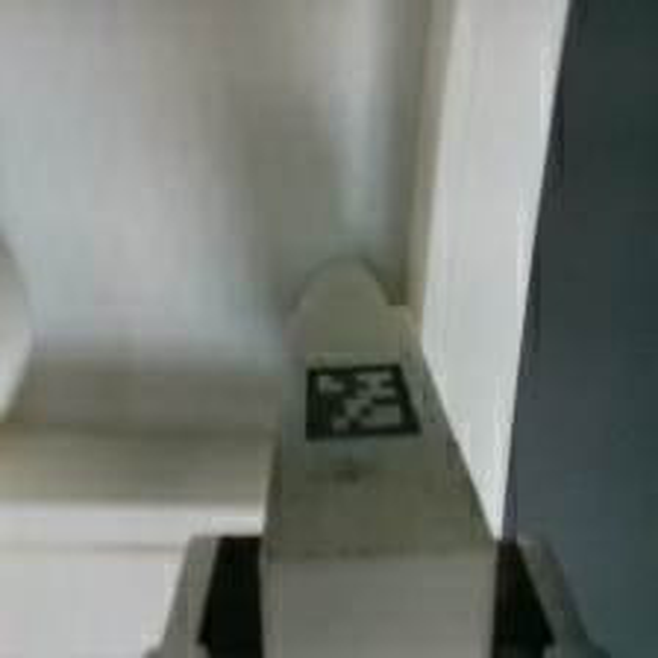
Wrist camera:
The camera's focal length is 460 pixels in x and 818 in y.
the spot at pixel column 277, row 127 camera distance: 0.139 m
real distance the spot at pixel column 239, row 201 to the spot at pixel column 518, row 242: 0.080 m
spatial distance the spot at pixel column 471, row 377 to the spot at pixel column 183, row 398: 0.090 m
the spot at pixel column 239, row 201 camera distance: 0.142 m
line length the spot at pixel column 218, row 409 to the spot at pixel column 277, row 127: 0.055 m
